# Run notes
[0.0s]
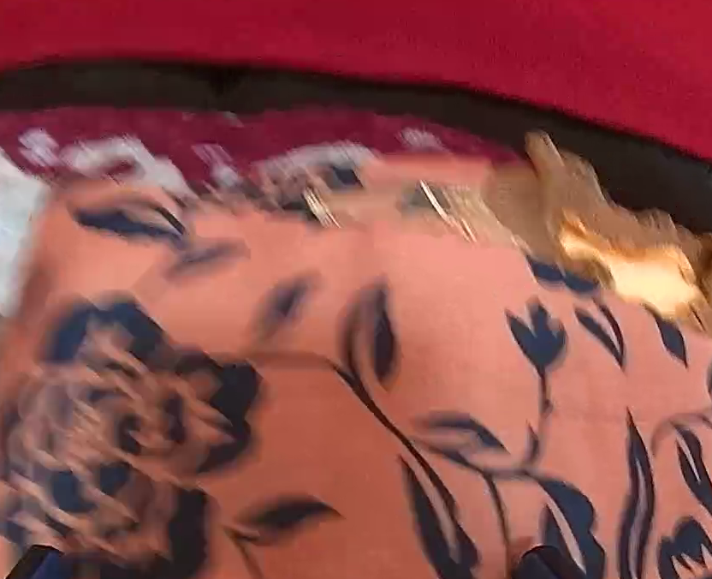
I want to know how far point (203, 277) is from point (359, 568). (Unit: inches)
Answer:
4.1 in
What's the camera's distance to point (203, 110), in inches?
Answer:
13.9 in
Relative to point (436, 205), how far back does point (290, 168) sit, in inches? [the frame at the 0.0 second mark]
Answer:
1.6 in
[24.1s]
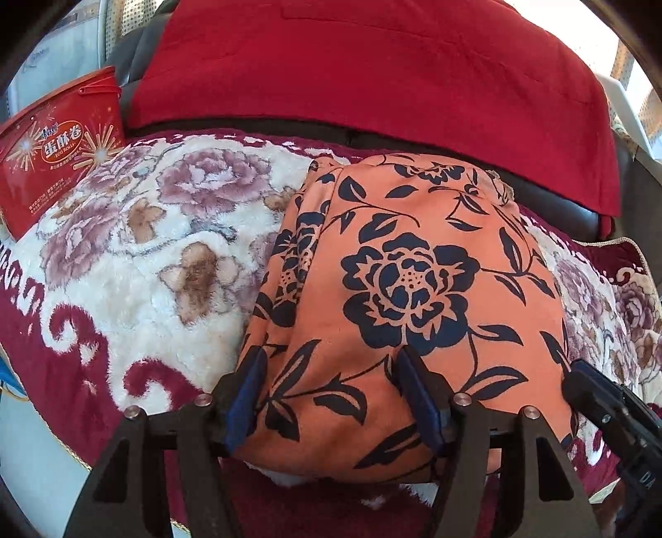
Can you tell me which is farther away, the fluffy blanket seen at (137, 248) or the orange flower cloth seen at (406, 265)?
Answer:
The fluffy blanket
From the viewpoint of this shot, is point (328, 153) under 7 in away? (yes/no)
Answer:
No
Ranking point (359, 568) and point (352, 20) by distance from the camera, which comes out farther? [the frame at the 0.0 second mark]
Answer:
Point (352, 20)
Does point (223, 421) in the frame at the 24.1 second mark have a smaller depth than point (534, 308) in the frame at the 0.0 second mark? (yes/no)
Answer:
Yes
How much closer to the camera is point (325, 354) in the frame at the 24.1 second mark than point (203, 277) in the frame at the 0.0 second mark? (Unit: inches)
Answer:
2.2 in
